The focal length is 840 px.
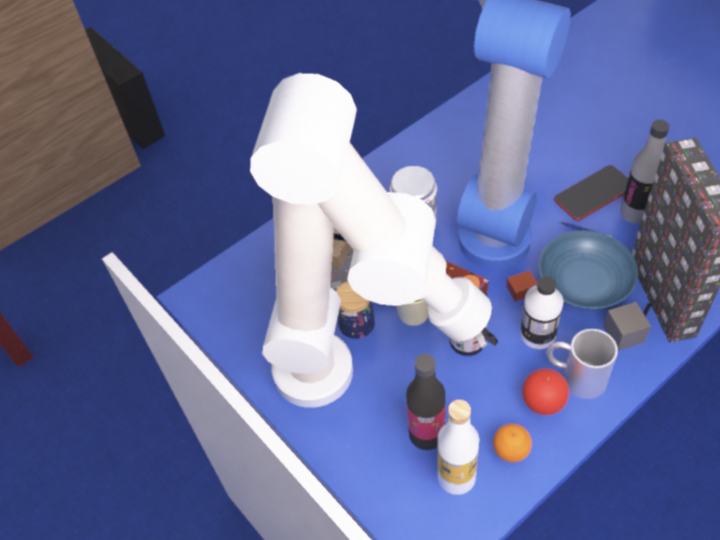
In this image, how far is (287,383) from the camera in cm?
141.8

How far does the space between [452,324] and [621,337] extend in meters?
0.38

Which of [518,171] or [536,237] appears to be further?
[536,237]

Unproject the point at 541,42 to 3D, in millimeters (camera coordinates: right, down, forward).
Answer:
(265, -331, 1213)

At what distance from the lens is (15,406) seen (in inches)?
100.05

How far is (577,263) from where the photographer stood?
1.56 metres

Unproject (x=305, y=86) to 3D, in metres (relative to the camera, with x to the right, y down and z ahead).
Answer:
(-0.063, -0.214, 0.979)

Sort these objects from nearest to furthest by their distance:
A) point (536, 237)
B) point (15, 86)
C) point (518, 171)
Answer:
1. point (518, 171)
2. point (536, 237)
3. point (15, 86)

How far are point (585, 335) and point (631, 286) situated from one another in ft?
0.61

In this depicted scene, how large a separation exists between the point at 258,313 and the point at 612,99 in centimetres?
90.8

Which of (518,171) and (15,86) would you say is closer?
(518,171)

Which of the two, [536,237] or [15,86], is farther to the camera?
[15,86]

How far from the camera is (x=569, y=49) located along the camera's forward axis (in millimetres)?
1926

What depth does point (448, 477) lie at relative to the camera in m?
1.27

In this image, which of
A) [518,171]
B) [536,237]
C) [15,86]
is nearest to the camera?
[518,171]

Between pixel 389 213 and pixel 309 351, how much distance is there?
0.32 meters

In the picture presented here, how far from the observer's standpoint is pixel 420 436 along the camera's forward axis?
1327 mm

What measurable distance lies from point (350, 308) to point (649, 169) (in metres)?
0.59

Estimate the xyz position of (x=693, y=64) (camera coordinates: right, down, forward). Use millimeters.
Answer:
(751, -463, 1866)

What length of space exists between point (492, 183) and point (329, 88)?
0.53 metres

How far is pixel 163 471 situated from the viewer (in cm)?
237.8

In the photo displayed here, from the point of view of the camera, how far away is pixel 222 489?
7.648 feet

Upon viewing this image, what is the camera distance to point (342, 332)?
1499 mm
